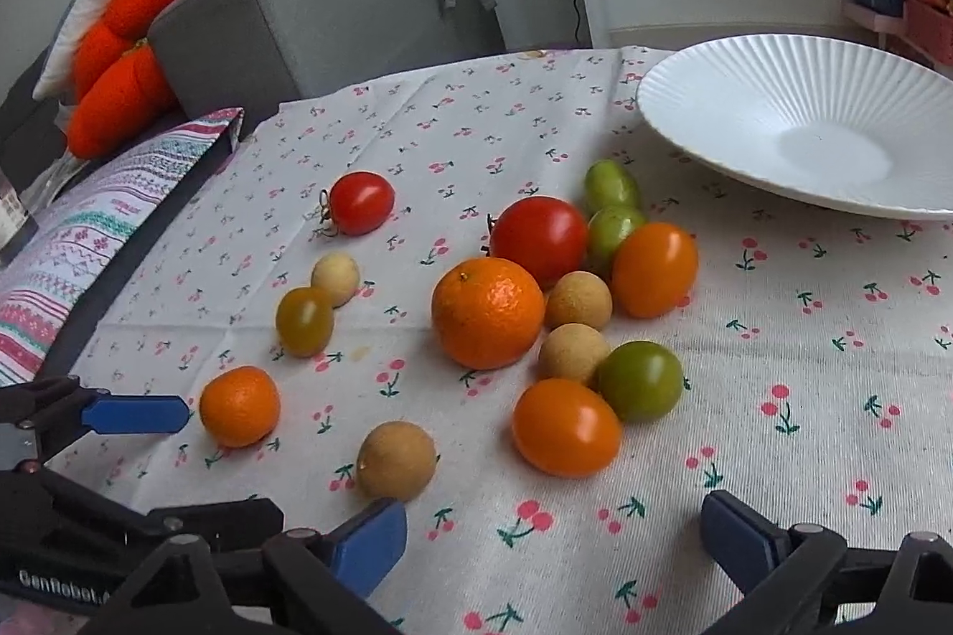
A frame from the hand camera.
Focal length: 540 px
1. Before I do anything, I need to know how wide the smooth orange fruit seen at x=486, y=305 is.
1.6 inches
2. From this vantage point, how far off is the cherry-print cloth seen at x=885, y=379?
6.5 inches
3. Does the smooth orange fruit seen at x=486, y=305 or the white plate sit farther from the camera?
The white plate
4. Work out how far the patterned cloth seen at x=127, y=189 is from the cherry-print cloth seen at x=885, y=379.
23.3 inches
